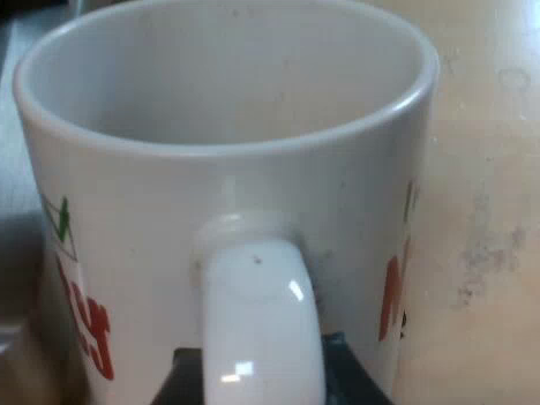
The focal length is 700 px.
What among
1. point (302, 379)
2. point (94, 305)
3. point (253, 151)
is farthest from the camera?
point (94, 305)

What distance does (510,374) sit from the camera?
7.82 inches

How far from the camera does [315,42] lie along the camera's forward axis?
6.65 inches

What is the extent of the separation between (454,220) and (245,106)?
0.287 feet

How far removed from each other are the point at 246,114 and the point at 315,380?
0.098m

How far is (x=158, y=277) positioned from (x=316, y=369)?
0.145 ft

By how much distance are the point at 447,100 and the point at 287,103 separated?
0.101 meters

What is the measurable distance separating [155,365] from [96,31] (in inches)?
2.98

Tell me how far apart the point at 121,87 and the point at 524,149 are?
0.145 m

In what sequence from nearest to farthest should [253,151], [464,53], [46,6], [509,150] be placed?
[253,151], [46,6], [509,150], [464,53]

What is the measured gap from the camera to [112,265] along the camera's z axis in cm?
13.2

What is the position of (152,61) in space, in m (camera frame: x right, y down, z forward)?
(-0.028, -0.033, 0.170)

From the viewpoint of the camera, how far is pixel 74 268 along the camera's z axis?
140mm

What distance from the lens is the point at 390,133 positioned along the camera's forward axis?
0.136 metres

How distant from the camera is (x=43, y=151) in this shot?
0.130 metres

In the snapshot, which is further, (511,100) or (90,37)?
(511,100)

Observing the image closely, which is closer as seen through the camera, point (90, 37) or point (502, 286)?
point (90, 37)

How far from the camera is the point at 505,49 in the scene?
0.274 meters

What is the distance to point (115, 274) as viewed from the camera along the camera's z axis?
132mm

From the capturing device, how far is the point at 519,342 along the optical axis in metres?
0.204

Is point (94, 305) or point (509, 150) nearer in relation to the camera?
point (94, 305)

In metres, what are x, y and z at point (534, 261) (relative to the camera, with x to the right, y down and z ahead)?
(0.082, 0.018, 0.220)

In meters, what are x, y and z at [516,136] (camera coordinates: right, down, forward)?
(0.085, -0.023, 0.249)
